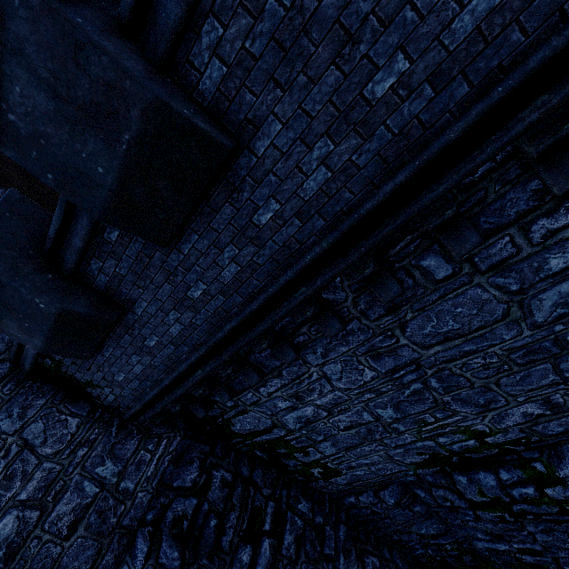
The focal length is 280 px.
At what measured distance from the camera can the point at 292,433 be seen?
21.6 ft

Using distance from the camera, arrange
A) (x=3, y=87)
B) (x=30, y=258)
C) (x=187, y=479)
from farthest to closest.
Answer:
1. (x=187, y=479)
2. (x=30, y=258)
3. (x=3, y=87)

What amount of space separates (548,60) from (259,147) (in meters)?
2.16

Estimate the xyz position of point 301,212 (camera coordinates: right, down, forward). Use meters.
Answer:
(0.18, -0.74, 2.90)

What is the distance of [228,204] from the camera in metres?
2.98

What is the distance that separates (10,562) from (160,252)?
5761 millimetres

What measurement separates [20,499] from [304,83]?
7.66 m

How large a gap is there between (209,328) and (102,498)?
4.60 meters

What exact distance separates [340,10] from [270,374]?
5026mm

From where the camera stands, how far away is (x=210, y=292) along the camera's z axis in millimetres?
3750

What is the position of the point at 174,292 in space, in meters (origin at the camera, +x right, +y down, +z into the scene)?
(-1.48, 0.10, 3.85)

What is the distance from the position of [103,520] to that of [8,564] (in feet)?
4.32

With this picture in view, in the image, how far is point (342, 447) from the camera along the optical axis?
6586mm

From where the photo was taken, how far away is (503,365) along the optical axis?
4336 millimetres

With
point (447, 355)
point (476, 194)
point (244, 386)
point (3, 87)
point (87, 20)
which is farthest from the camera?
point (244, 386)

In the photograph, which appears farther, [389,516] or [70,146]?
[389,516]

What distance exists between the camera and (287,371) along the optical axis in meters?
5.26

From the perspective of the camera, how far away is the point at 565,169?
8.55 feet

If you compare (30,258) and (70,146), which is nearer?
(70,146)

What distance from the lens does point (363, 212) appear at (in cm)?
274

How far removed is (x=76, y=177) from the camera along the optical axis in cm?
250

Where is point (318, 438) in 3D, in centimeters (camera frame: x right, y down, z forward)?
(78, 354, 652)

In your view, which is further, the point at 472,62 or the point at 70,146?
the point at 70,146
